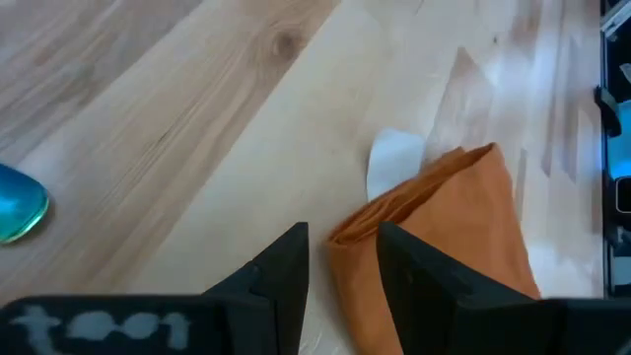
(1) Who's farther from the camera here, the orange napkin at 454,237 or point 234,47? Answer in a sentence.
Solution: Of the orange napkin at 454,237 and point 234,47, the one with the larger depth is the orange napkin at 454,237.
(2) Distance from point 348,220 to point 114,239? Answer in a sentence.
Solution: Measured point to point, point 114,239 and point 348,220 are 0.090 m apart.
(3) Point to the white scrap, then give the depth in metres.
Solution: 394,163, 0.168 m
